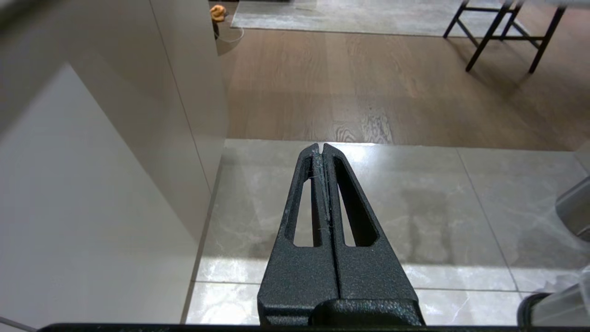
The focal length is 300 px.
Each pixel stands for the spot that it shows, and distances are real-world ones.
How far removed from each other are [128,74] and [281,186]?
29.42 inches

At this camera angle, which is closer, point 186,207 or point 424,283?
point 186,207

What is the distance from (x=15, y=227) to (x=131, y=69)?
0.273 m

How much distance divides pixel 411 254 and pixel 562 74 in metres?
1.637

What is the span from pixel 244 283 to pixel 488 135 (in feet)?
4.119

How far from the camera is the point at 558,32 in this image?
2.090 metres

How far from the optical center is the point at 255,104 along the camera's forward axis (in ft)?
4.822

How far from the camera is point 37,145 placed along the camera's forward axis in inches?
11.79

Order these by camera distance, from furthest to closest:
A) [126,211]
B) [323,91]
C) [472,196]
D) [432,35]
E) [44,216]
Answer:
[432,35] > [323,91] > [472,196] > [126,211] > [44,216]

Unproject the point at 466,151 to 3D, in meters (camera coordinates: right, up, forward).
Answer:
(0.741, 0.082, 1.303)

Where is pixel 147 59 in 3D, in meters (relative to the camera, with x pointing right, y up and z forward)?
(-0.254, 0.190, 0.511)

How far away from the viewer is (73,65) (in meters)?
0.338

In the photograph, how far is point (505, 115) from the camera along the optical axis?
58.13 inches

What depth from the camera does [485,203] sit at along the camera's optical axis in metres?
1.129

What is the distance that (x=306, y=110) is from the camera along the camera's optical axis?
1.449m

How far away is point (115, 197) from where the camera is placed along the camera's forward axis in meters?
0.440

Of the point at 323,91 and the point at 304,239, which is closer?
the point at 304,239

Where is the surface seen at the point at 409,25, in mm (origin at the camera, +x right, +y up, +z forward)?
(799, 1021, 2103)

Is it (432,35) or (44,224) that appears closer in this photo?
(44,224)

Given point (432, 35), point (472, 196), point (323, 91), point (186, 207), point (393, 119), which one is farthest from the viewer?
point (432, 35)

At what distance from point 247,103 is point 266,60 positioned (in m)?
0.419

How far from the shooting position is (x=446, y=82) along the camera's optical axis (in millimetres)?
1657

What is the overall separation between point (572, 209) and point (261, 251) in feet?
3.581
